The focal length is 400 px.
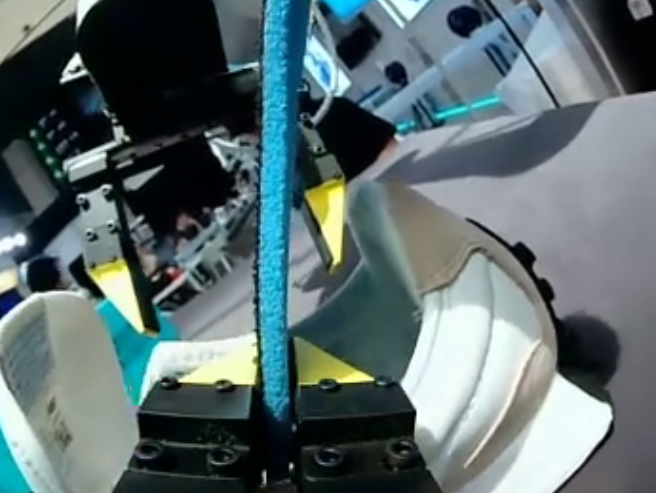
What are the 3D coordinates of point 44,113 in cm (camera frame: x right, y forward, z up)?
(-397.9, 441.3, 177.2)

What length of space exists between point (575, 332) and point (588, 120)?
0.845 feet

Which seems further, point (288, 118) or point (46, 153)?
point (46, 153)

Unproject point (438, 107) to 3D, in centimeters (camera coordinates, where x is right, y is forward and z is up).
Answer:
(131.4, 435.2, 156.0)

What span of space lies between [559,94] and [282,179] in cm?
195.8

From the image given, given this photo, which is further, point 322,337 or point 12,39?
point 12,39

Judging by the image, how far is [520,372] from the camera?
106 mm

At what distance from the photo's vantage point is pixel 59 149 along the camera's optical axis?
4.653 m

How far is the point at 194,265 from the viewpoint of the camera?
7.474 feet

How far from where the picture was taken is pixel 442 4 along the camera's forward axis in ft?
11.181

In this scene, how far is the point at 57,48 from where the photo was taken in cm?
413.4

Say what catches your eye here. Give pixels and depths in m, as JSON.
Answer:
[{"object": "insole", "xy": [286, 101], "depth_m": 0.077}, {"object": "shoe", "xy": [482, 330], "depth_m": 0.109}]

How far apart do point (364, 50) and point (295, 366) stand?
5323mm

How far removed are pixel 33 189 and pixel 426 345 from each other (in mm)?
6182

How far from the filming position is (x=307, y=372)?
0.318ft

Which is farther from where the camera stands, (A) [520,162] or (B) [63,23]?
(B) [63,23]

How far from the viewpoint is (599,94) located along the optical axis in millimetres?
1472

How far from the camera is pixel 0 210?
4374 millimetres
